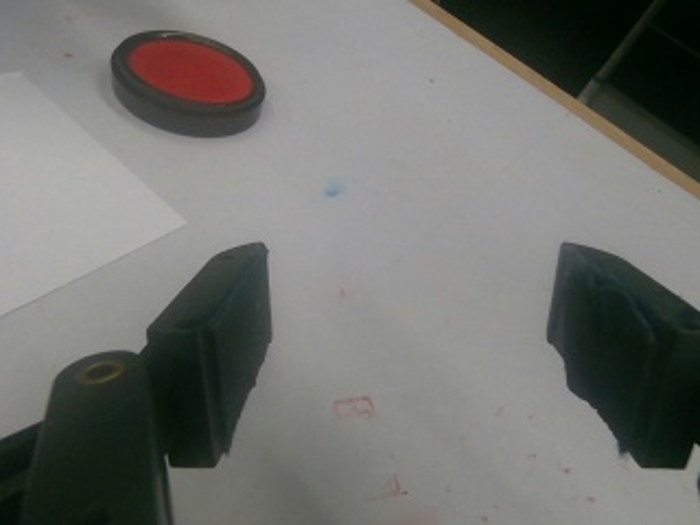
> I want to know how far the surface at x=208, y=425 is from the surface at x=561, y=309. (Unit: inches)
2.7 in
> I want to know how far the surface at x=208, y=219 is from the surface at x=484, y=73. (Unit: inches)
11.3 in
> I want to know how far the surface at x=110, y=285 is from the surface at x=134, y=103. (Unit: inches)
3.7 in
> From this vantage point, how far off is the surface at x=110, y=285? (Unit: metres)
0.157 m
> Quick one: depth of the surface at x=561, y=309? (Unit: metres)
0.092 m
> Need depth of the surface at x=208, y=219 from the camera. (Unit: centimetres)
18.9 cm
